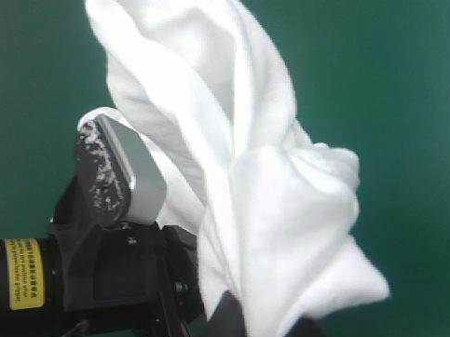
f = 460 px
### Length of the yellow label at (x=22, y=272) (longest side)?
Roughly 3.9 cm.

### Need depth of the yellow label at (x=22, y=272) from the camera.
I'd estimate 24.1 cm.

